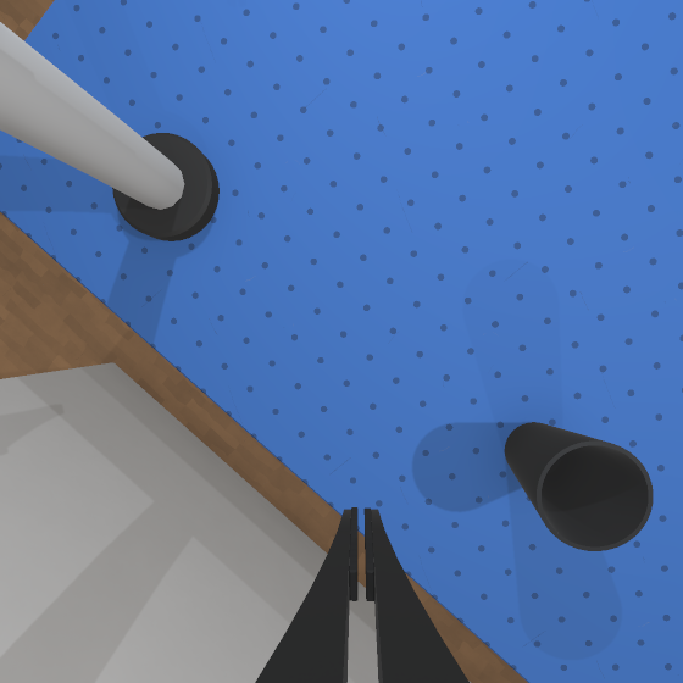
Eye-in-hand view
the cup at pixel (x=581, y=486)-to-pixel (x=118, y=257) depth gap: 2.2 inches.
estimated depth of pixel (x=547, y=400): 13.8 inches.
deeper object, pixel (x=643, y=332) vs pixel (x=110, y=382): Pixel (x=110, y=382).
